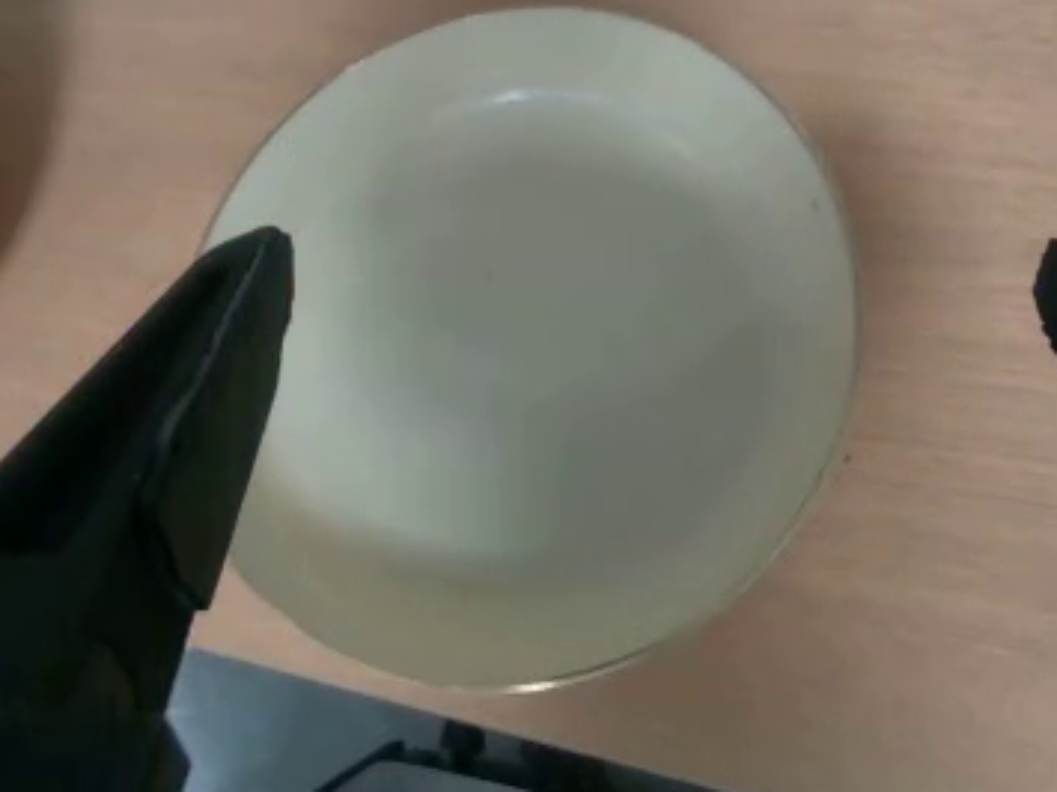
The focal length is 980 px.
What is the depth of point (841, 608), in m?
0.186
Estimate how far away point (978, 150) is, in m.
0.216
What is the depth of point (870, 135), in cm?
22.2
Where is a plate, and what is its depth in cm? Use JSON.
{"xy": [546, 412], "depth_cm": 21.0}
